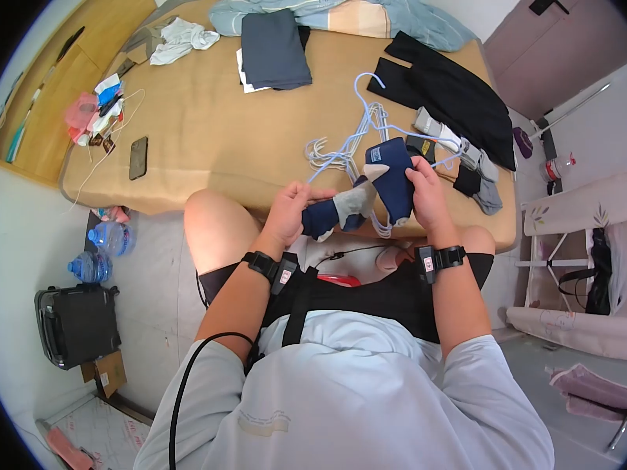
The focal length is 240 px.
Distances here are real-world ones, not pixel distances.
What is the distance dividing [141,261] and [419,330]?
121.4 centimetres

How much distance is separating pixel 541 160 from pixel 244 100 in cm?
181.7

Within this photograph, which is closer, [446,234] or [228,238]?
[446,234]

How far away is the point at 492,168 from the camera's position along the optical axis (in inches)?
23.98

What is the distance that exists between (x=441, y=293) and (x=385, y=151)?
284mm

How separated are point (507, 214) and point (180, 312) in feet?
4.563

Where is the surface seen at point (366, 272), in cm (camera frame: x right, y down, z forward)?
(22.1, 15.9, 99.0)

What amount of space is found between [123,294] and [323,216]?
1171 millimetres

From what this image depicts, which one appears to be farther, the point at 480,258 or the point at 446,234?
the point at 480,258

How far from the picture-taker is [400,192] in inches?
16.17

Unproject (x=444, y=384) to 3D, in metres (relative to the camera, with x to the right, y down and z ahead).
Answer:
(0.212, 0.249, 0.298)

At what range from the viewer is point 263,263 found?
427 mm

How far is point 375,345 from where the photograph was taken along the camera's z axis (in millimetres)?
365

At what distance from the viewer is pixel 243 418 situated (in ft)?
0.672

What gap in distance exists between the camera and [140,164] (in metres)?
0.600

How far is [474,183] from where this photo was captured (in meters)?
0.603

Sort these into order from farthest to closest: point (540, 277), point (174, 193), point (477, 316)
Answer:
point (540, 277), point (174, 193), point (477, 316)

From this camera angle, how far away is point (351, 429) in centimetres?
20.0

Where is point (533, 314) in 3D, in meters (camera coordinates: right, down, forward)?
(0.997, 0.363, 0.702)

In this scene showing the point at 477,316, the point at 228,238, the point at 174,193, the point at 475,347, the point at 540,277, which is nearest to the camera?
the point at 475,347

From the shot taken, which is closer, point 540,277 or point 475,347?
point 475,347

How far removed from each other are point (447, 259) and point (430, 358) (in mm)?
220

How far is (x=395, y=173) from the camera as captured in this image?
40.7 centimetres
